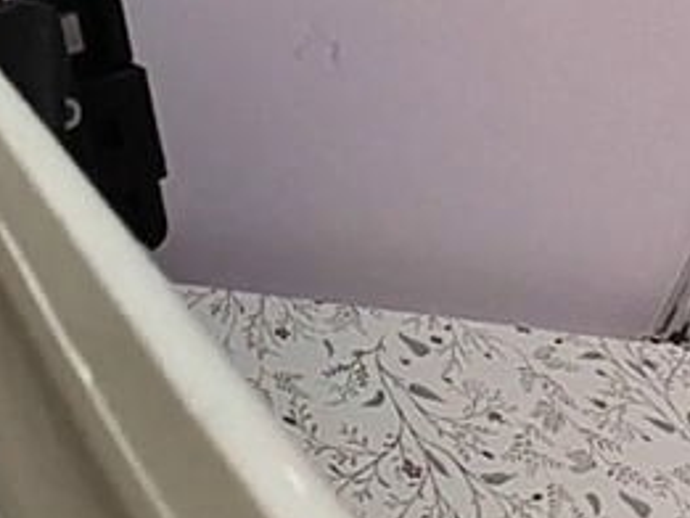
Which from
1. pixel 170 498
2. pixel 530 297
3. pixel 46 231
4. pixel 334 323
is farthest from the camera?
pixel 530 297

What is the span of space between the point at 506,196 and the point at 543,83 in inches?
4.50

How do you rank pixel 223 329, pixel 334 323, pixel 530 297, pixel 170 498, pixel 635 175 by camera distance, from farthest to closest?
1. pixel 530 297
2. pixel 635 175
3. pixel 334 323
4. pixel 223 329
5. pixel 170 498

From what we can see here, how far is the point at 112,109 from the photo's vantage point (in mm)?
180

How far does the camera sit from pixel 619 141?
0.82 metres

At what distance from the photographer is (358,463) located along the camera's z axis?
615 millimetres

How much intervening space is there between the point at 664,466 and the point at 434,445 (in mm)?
209

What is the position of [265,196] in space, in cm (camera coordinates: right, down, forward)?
(-6.8, -5.4, 77.6)

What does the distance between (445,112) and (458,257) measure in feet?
0.49

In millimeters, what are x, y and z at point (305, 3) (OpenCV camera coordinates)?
(-28, -200, 690)

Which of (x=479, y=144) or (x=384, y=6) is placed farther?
(x=479, y=144)

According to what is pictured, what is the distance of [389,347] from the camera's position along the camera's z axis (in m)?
0.74

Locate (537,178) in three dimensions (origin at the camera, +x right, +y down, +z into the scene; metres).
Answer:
(0.179, -0.074, 0.822)

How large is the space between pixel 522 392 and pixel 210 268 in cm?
29.5

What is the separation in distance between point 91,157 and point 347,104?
583mm

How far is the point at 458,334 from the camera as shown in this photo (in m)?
0.79

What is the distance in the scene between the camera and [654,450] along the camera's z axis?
718mm

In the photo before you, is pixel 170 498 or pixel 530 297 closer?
pixel 170 498

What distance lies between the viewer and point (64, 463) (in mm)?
64

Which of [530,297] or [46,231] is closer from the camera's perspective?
[46,231]

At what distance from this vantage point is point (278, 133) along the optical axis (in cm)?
74.8

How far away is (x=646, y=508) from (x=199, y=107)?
475 millimetres

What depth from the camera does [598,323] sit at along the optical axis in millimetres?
938
